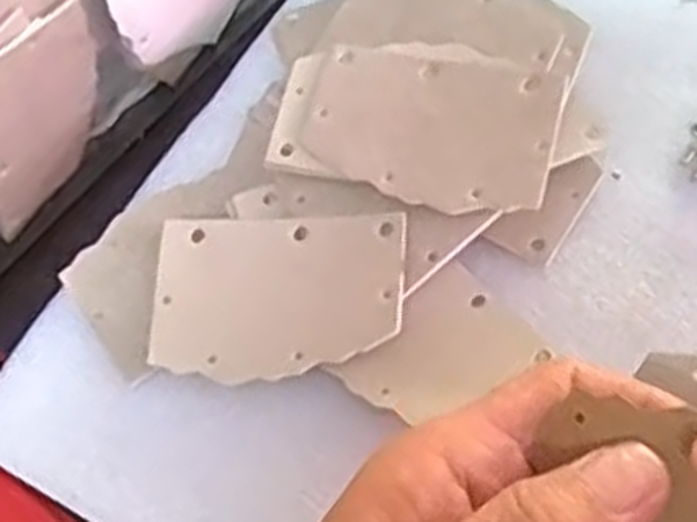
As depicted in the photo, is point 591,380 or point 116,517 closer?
point 591,380

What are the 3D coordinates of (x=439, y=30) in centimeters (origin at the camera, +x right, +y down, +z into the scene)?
(3.3, -8.4, 37.8)

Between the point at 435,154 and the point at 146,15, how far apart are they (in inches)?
4.81

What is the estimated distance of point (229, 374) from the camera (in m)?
0.350

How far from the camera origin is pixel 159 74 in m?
0.431

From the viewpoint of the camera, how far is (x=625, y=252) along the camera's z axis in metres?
0.348

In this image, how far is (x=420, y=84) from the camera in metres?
0.363

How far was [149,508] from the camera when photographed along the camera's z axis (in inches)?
13.77

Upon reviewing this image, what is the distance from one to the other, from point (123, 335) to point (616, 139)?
0.183 m

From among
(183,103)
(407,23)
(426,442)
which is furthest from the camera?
(183,103)

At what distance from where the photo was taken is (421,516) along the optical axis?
217 millimetres

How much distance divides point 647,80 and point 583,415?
0.185 m

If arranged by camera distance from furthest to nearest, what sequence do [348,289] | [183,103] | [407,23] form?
[183,103] > [407,23] > [348,289]

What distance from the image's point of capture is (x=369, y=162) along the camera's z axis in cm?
35.5

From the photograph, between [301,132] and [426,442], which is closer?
[426,442]

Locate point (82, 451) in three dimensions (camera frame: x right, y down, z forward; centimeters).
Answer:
(-8.7, 6.2, 35.9)

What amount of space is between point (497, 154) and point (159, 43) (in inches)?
5.65

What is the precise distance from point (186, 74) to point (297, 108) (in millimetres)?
86

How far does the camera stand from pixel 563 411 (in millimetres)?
232

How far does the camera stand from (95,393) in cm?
36.3

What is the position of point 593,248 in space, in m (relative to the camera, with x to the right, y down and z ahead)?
(0.082, -0.004, 0.350)

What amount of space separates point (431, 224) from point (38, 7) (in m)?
0.148
